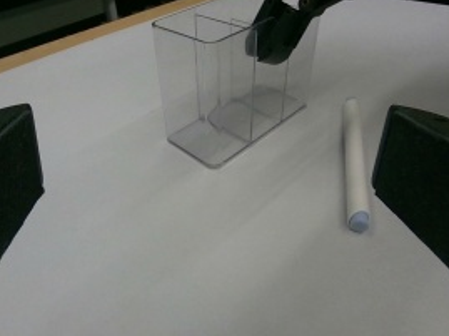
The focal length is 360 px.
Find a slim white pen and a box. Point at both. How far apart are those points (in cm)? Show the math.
Slim white pen: pixel (356, 176), depth ≈ 24.5 cm
Box: pixel (231, 96), depth ≈ 25.2 cm
Gap across the image ≈ 10.1 cm
Depth gap = 25.2 - 24.5 = 0.7 cm
Straight-line distance = √(gap across the image² + depth gap²) = √(10.1² + 0.7²) = 10.1 cm
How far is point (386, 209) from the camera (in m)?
0.234
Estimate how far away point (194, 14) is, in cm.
27.7
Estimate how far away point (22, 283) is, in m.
0.215
